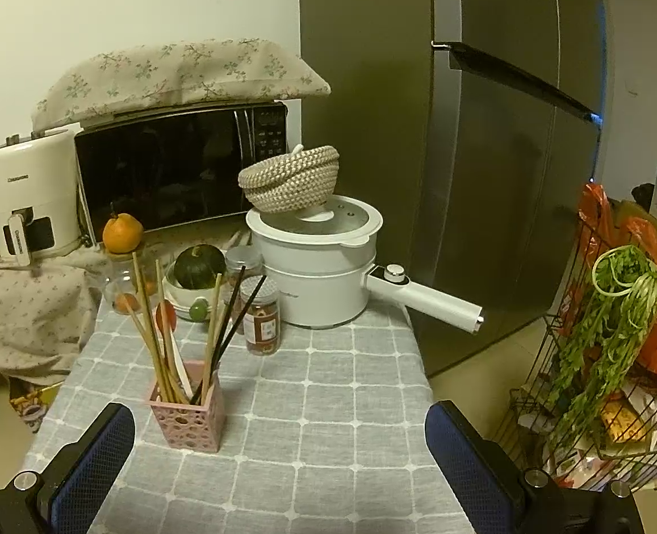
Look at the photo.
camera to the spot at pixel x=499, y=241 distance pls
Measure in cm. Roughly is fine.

Approximately 77 centimetres.

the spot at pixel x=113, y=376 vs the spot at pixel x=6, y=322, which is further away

The spot at pixel x=6, y=322 is the farther one.

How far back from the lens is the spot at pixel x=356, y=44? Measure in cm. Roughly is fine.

Roughly 71 centimetres from the viewpoint.

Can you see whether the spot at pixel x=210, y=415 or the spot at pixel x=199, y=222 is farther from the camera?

The spot at pixel x=199, y=222 is further.

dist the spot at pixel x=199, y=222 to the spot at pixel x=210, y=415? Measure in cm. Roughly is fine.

I get 50 centimetres.

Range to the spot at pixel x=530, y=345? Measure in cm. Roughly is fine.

I'd say 108 centimetres.

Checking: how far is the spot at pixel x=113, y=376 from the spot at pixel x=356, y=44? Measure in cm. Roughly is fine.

Looks like 85 centimetres.

